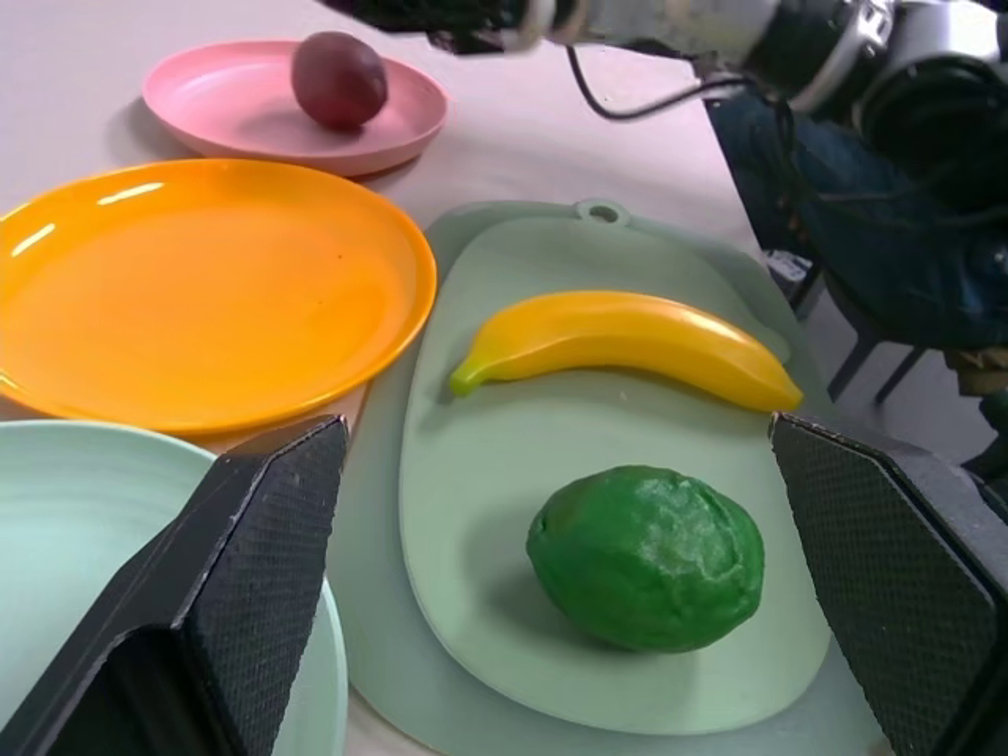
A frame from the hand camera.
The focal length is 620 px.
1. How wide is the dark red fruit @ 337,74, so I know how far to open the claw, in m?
approximately 0.060m
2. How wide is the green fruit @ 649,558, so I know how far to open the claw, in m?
approximately 0.066m
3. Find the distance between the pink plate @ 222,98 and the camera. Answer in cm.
approximately 42.5cm
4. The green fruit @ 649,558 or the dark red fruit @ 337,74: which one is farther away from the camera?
the dark red fruit
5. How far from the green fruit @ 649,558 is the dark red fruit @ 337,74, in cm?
approximately 36.1cm
